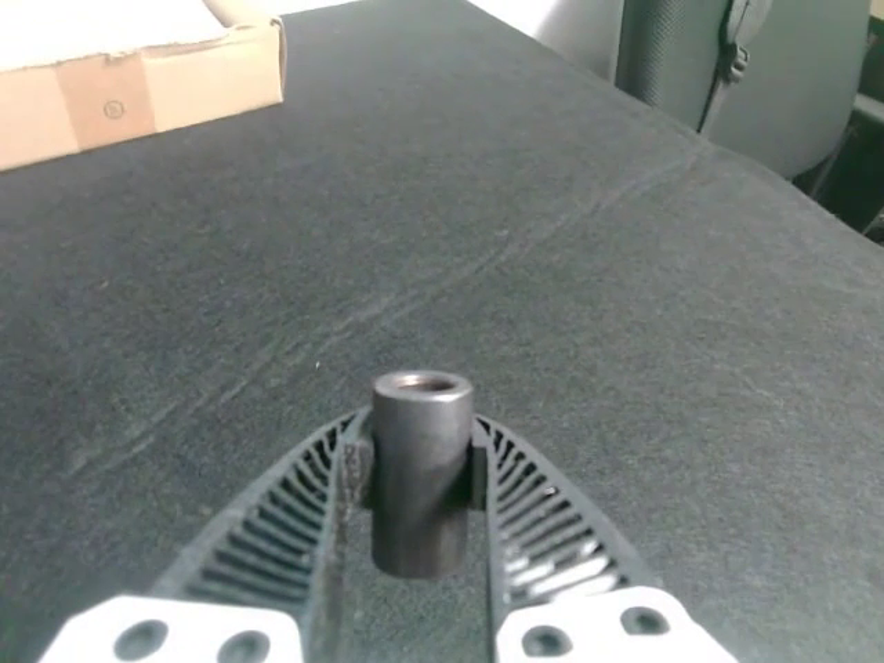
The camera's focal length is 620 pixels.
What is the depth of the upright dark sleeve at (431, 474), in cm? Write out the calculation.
Actual size ~ 1.9 cm
Opposite edges: (371, 473), (470, 476)
Apparent size = sqrt((470 - 371)**2 + (476 - 473)**2) = 99 px
Distance = focal length * actual size / apparent size = 620 * 1.9 / 99 = 11.9 cm
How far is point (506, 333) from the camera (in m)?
0.297
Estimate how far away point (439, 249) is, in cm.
33.2
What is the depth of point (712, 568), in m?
0.232
